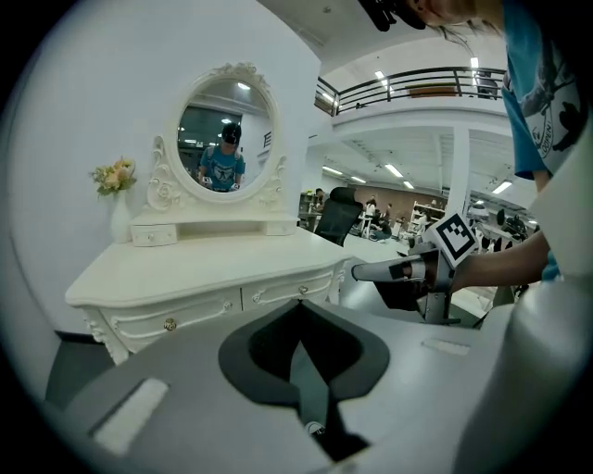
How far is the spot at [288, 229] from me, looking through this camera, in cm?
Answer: 70.8cm
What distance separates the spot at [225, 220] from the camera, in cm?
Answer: 52.8cm
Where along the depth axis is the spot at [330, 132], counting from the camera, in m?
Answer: 2.660m
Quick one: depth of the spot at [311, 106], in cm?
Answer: 68.6cm
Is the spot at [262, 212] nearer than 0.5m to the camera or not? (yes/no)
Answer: No
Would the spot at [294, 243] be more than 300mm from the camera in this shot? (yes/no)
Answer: Yes
